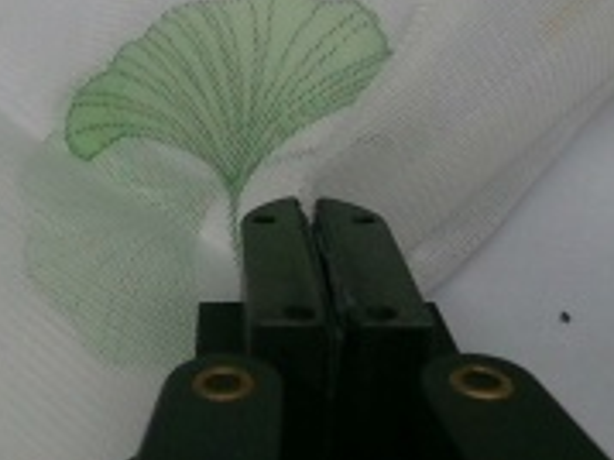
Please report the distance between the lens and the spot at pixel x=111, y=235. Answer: Its depth is about 4.5 in.
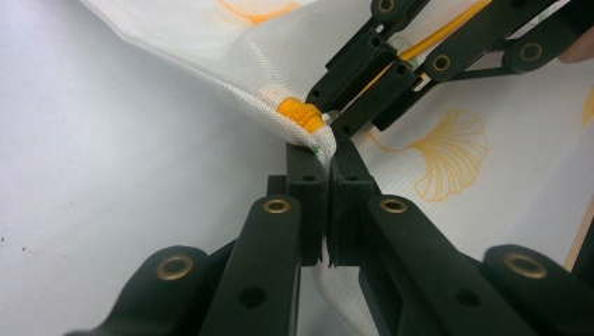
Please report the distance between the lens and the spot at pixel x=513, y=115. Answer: Its depth is about 6.5 in.
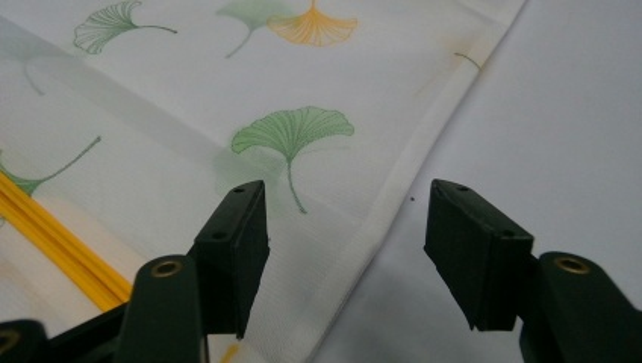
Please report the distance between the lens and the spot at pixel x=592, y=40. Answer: Its depth is about 7.7 in.
